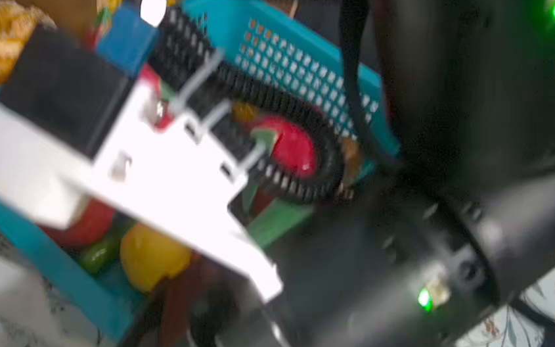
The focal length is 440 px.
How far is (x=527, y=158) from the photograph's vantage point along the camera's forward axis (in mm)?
104

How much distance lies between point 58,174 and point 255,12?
416 mm

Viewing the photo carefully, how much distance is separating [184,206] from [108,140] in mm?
27

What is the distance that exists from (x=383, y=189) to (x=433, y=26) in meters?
0.06

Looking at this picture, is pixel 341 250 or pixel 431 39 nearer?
pixel 431 39

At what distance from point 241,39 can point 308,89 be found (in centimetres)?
9.5

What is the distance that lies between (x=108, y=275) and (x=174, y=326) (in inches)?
10.72

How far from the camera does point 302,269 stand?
12.7 centimetres

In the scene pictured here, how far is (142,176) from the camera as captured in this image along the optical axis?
12.4 centimetres

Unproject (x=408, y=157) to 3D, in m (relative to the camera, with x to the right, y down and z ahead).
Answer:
(0.035, -0.004, 0.127)

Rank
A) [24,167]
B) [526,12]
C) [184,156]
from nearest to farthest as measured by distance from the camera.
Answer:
1. [526,12]
2. [24,167]
3. [184,156]

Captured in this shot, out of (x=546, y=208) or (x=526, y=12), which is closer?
(x=526, y=12)

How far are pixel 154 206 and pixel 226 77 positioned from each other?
0.05m

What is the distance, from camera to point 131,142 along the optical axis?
0.408 ft

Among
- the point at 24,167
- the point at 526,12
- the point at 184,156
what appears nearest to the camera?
the point at 526,12

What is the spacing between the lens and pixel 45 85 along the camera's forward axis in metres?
0.11

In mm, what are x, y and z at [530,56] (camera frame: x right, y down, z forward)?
(44, -19, 85)

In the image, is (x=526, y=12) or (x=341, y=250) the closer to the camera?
(x=526, y=12)

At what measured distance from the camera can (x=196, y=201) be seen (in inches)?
5.04

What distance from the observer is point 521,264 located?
130 mm

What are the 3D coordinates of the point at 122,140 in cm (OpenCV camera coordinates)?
(-4.4, -0.9, 12.1)

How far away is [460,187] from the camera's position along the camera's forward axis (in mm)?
122

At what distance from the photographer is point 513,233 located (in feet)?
0.42
